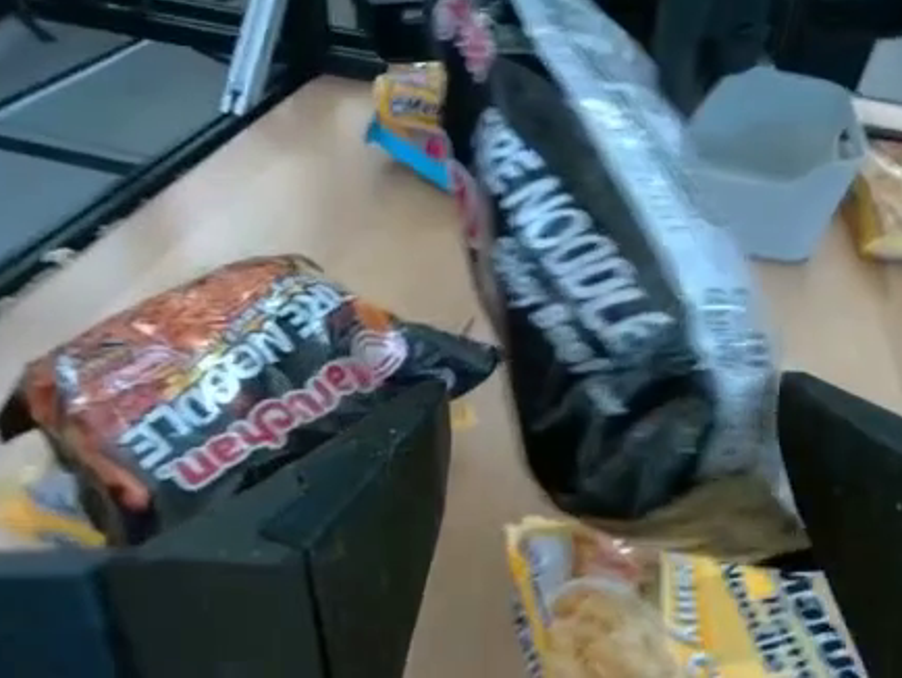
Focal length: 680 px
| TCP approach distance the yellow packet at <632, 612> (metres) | 0.07 |
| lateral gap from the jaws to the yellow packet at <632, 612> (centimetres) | 2 right |
